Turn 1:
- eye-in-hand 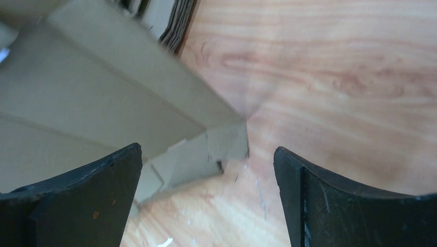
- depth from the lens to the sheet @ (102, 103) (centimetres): 17
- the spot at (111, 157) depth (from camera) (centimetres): 11
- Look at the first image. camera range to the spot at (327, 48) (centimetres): 19
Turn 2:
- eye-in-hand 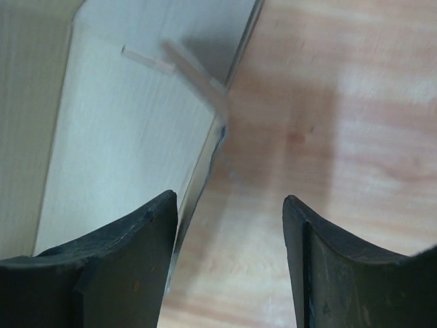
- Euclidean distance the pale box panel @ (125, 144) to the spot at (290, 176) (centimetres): 10
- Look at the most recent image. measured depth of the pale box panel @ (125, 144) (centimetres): 18
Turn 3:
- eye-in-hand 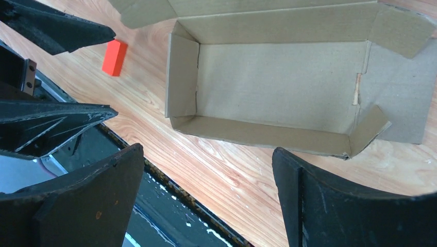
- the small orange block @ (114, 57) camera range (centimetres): 32
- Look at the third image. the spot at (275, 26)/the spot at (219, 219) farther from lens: spot at (219, 219)
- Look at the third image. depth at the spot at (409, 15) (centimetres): 15
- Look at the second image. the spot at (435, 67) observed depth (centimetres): 13
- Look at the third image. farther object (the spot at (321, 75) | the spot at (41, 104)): spot at (321, 75)
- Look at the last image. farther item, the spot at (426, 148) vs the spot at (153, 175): spot at (153, 175)
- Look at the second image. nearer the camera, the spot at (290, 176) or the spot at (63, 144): spot at (290, 176)
